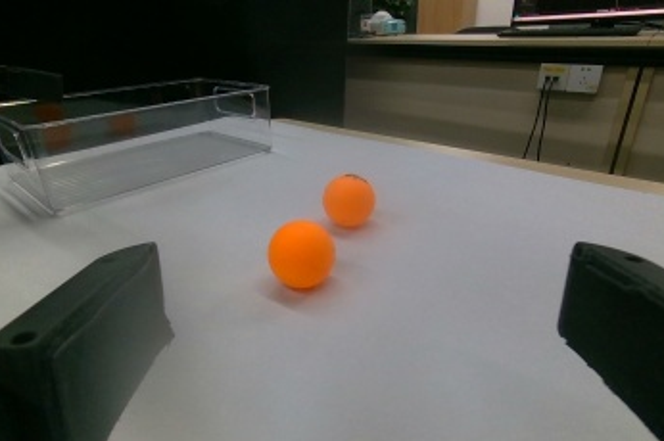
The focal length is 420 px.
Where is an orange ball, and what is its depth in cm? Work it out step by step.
Pixel: (302, 246)
Edge pixels: (302, 221), (302, 288)
Span in pixels = 288 - 221 = 67 px
Actual span ≈ 3.8 cm
Distance from the camera = focal length * actual span / span in pixels = 420 * 3.8 / 67 = 23.8 cm
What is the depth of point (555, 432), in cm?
15.9
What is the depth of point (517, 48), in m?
1.37
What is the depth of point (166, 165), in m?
0.42
